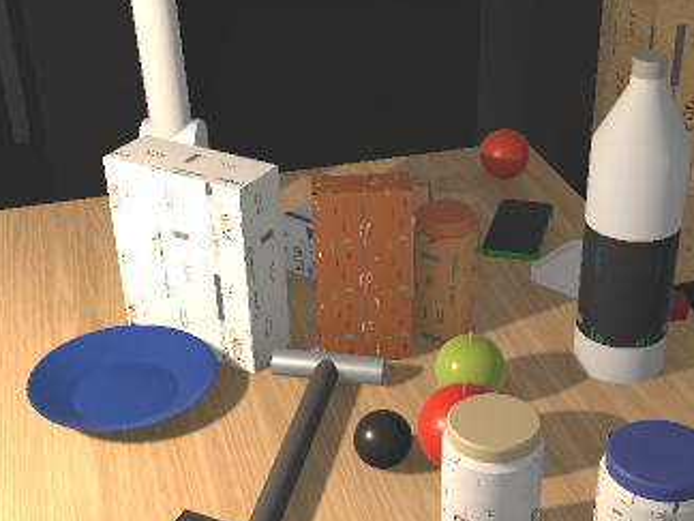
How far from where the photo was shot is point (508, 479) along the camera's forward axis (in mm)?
839

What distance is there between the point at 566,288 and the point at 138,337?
46.2 centimetres

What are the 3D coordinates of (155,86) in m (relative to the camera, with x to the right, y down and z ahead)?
(-0.209, -0.189, 1.284)

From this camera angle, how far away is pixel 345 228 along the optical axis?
1092 mm

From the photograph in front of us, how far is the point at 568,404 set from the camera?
3.582ft

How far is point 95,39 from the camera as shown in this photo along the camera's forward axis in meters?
2.741

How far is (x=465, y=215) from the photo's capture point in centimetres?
114.4

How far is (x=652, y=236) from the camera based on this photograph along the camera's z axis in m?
1.042

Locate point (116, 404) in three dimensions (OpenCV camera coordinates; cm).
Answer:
(-22.0, 13.7, 110.7)

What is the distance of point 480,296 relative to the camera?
4.167ft

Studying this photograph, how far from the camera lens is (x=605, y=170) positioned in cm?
103.2
